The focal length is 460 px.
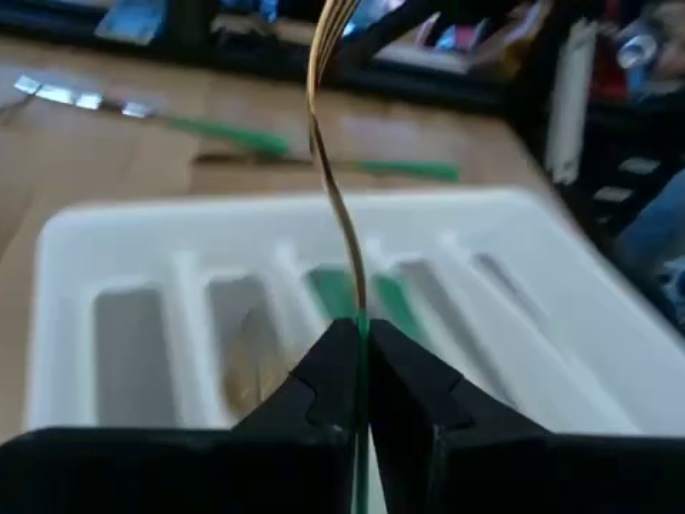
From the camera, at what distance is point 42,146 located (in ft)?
1.025

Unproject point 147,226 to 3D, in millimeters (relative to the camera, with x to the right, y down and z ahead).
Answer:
(-107, -17, 245)

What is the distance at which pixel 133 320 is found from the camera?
23.2cm

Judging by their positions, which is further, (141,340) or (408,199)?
(408,199)

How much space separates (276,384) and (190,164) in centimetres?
19.4

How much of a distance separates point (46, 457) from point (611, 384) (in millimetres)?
313

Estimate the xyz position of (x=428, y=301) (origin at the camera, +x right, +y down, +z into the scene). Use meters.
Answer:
(0.053, 0.028, 0.293)

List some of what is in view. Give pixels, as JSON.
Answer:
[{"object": "fork", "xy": [343, 219]}]

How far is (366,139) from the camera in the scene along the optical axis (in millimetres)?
434

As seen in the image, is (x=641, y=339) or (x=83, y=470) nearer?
(x=83, y=470)

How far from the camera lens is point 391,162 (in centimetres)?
41.5

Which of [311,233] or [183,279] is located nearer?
[183,279]

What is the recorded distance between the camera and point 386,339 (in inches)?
3.65

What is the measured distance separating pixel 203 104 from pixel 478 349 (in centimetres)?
30.8

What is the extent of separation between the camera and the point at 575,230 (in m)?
0.413

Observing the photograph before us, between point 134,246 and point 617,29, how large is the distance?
0.538m

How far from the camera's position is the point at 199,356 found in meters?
0.220

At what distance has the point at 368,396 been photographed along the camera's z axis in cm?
9.1
